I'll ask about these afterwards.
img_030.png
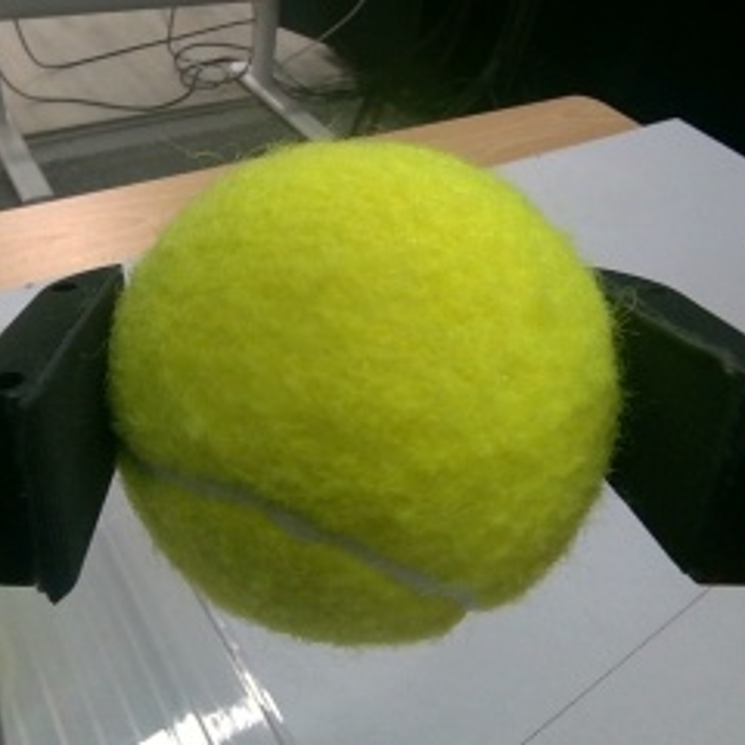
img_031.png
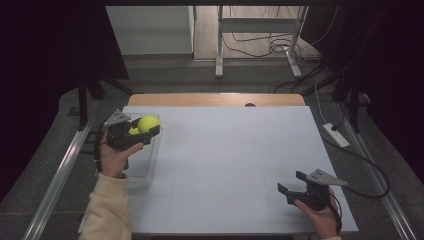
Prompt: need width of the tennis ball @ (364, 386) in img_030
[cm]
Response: 6.9

